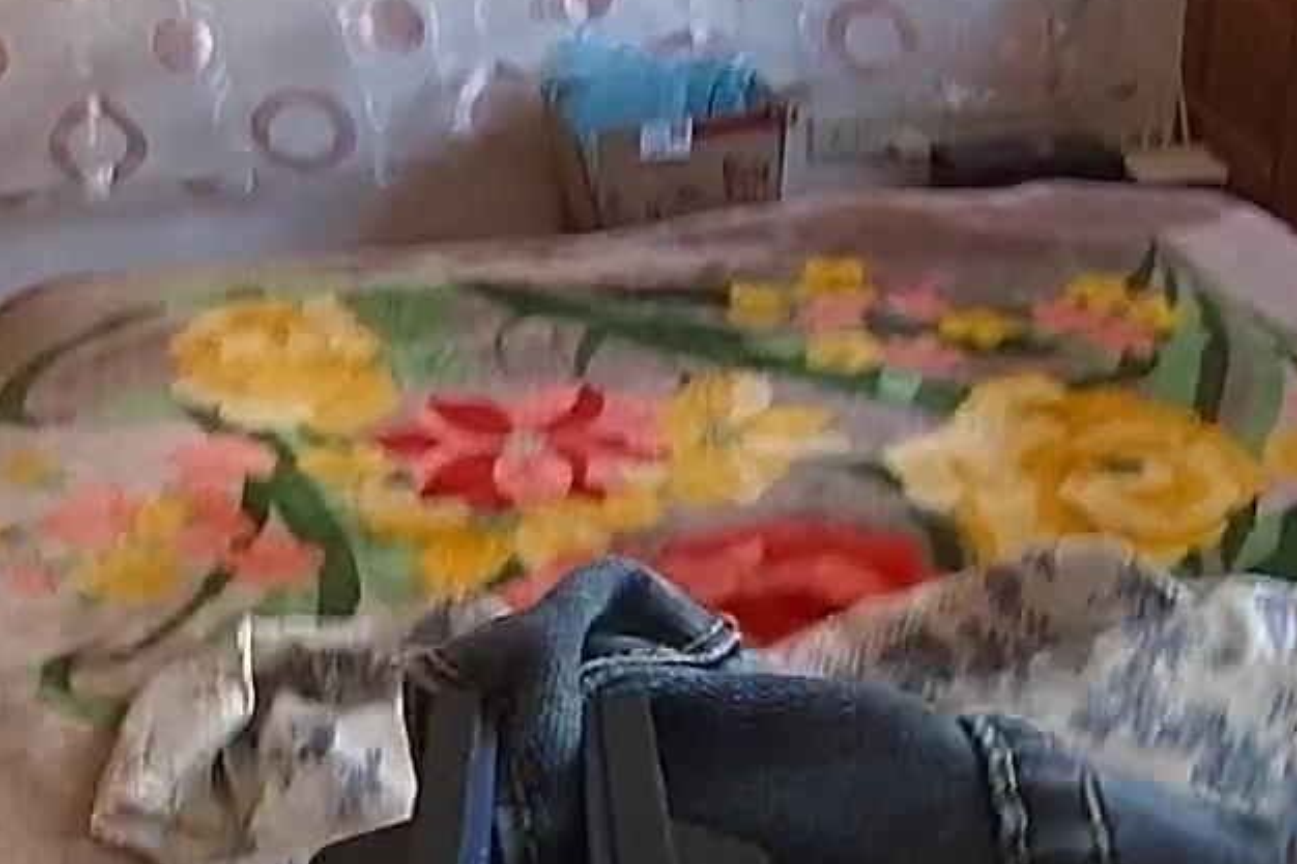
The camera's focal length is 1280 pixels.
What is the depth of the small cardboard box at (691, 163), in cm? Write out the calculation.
Real size ≈ 33.7 cm
Endpoints: (560, 175), (785, 156)
Size in pixels = √((785 − 560)² + (175 − 156)²) = 226 px
Depth = focal length × real size ÷ size in pixels = 1280 × 33.7 ÷ 226 = 190.9 cm
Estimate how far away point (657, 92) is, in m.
1.916
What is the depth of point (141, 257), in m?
2.014
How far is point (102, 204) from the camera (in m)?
1.958
